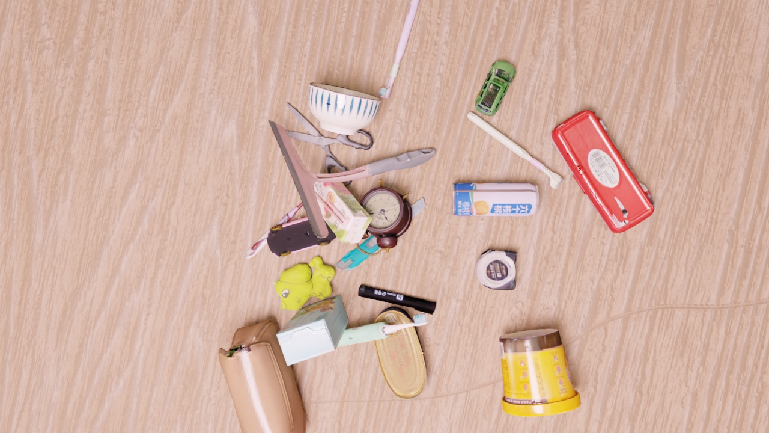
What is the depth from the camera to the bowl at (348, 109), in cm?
88.1
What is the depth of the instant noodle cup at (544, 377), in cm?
86.2
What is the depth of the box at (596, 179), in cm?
88.3
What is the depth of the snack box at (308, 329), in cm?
85.8
